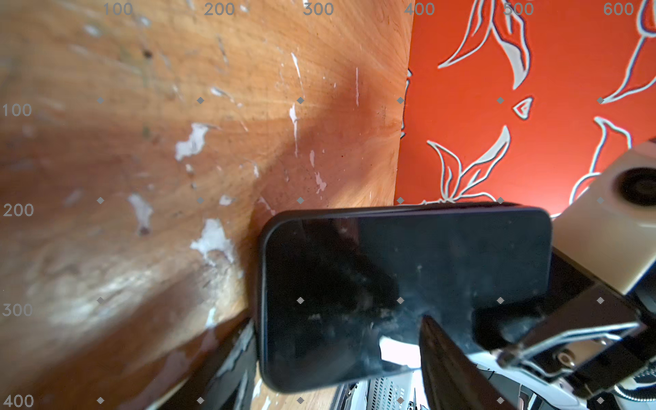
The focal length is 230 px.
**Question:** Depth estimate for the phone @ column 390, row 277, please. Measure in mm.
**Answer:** 100 millimeters

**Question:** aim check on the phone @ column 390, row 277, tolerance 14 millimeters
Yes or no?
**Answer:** No

